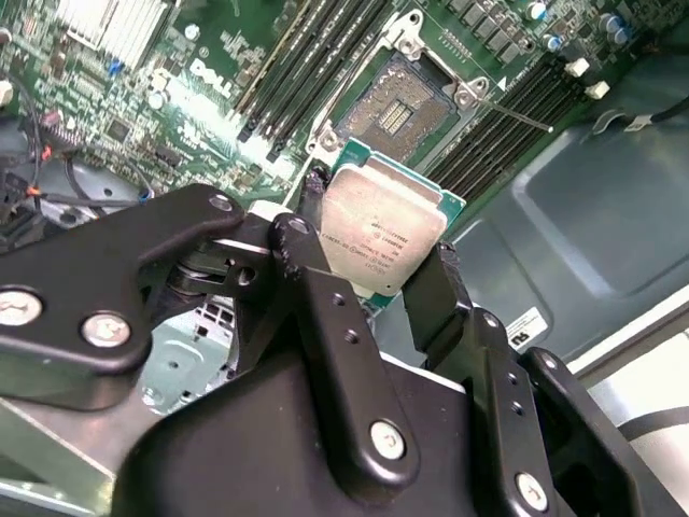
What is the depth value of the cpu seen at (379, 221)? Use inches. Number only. 5.6
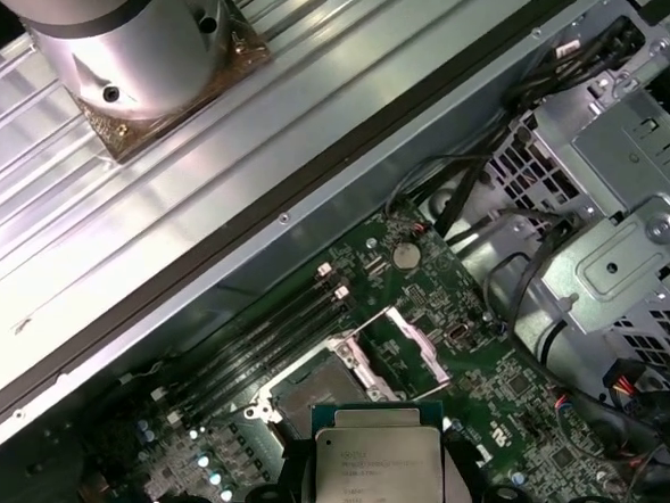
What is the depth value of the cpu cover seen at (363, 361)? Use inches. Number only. 12.5
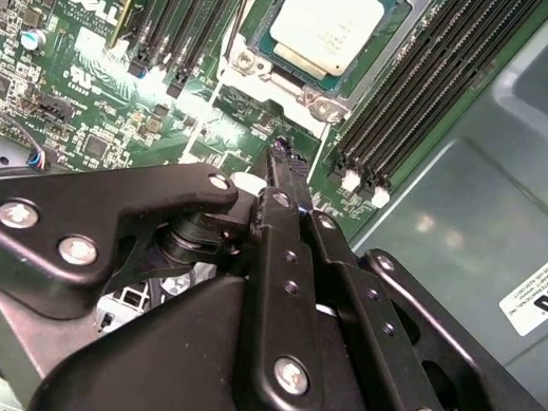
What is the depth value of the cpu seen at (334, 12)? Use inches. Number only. 7.5
